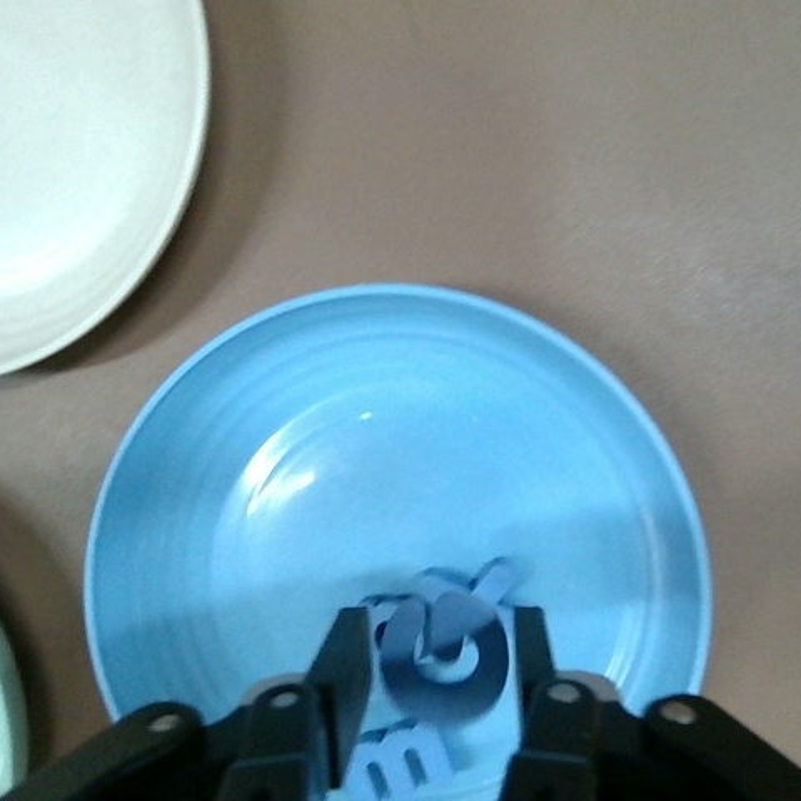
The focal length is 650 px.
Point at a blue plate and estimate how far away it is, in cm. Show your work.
Position in the image: (366, 438)
Endpoints: (97, 506), (689, 494)
Size in pixels = sqrt((689 - 97)^2 + (506 - 494)^2) = 592 px
Actual size ≈ 18.5 cm
Distance from the camera = focal length * actual size / size in pixels = 650 * 18.5 / 592 = 20.3 cm
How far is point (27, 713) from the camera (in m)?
0.24
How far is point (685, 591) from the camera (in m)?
0.20
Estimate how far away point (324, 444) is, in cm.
22.0
